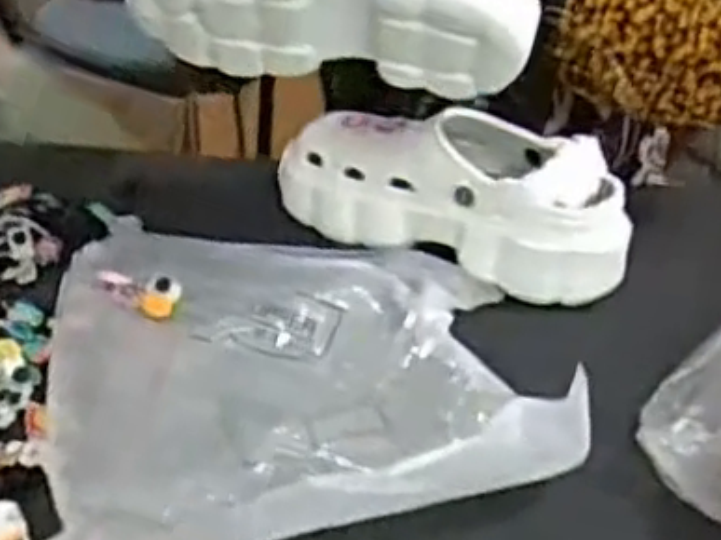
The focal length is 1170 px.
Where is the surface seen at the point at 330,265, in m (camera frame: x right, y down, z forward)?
(-0.021, -0.003, 0.837)

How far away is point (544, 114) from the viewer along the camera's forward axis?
100.9cm

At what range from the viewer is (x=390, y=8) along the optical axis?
2.394 ft

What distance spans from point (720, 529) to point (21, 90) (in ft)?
3.339

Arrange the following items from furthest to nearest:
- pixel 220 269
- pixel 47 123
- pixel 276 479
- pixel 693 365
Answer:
1. pixel 47 123
2. pixel 220 269
3. pixel 693 365
4. pixel 276 479

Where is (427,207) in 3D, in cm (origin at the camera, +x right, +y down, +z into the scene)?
(4.7, -4.4, 84.1)

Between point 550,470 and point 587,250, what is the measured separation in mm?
233

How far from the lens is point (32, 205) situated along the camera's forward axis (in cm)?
90.0

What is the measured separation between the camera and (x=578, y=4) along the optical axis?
2.648 feet

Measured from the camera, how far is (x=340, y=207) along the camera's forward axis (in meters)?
0.867

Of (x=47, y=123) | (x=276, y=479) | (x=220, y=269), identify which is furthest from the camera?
(x=47, y=123)

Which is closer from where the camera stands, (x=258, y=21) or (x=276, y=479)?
(x=276, y=479)

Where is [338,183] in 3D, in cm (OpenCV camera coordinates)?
(-1.7, -6.4, 86.7)

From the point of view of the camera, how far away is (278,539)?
58.5cm

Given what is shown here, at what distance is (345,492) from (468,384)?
136 millimetres

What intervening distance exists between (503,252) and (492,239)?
12mm

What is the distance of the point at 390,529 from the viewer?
0.616 metres

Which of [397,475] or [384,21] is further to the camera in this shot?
[384,21]

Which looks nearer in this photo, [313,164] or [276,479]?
[276,479]

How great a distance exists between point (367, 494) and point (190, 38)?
0.371 m

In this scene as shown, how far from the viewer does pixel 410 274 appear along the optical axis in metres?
0.819

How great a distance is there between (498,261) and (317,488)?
0.942 feet

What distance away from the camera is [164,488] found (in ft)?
1.923
